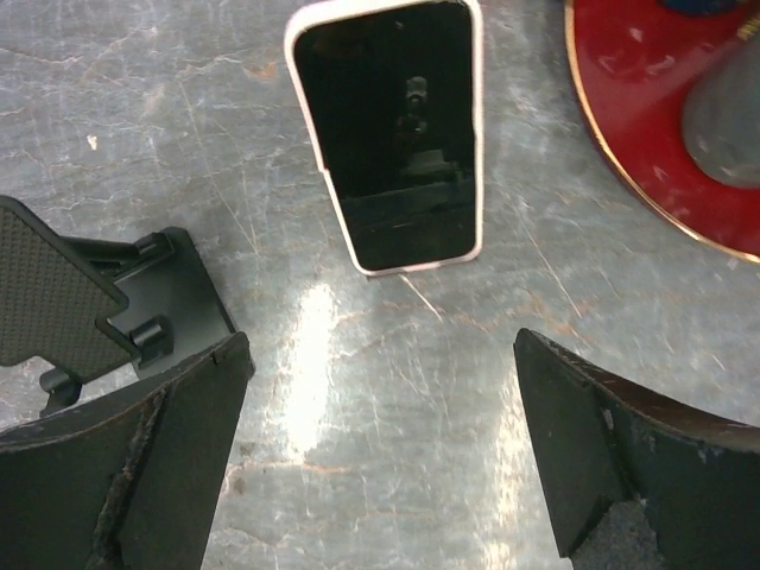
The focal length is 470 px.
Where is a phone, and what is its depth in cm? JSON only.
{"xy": [386, 71], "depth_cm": 18.3}
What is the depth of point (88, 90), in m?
0.312
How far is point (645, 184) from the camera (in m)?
0.287
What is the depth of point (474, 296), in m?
0.301
